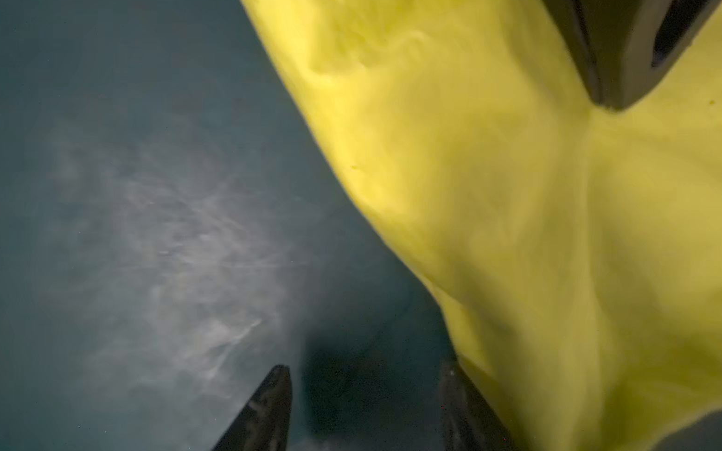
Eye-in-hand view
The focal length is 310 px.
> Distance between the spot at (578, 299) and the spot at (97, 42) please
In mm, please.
approximately 190mm
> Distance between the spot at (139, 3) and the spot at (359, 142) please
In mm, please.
approximately 102mm
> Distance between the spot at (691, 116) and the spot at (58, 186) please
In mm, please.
approximately 218mm
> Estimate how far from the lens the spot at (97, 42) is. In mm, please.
approximately 111mm
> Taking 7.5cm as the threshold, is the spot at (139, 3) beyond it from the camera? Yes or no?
yes
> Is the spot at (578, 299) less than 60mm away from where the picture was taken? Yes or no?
no
